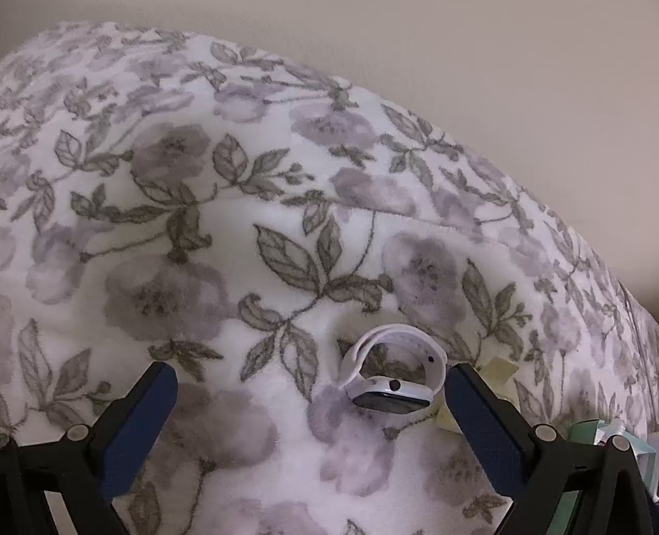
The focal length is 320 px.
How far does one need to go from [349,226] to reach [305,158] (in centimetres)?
6.6

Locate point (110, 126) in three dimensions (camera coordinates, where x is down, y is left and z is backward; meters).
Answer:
(-0.119, 0.179, -0.198)

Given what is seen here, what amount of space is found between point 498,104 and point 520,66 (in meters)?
0.050

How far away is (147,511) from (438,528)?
6.49 inches

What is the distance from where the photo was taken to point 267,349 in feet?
0.529

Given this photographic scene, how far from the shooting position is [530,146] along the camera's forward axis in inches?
10.98

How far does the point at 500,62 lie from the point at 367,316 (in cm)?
27.8

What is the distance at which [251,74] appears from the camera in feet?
0.872

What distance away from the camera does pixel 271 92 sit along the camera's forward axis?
0.845 feet

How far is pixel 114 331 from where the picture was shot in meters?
0.140

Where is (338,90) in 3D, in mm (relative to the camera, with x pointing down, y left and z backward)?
(-176, -11, -282)

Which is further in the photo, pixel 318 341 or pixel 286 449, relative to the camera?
pixel 318 341

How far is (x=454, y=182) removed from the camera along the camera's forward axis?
0.263 metres

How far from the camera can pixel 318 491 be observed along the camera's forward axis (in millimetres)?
134

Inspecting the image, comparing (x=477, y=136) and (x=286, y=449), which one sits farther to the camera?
(x=477, y=136)

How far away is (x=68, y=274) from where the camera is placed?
5.65 inches

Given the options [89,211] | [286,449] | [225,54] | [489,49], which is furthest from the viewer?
[225,54]

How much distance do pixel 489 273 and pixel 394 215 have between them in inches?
3.47

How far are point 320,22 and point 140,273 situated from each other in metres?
0.303

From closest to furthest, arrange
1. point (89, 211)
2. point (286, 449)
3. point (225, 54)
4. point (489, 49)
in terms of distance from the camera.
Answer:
1. point (286, 449)
2. point (89, 211)
3. point (489, 49)
4. point (225, 54)

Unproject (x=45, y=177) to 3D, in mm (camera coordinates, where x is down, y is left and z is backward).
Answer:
(-72, 216, -163)

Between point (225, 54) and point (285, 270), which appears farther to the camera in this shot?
point (225, 54)

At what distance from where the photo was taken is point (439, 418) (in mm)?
167
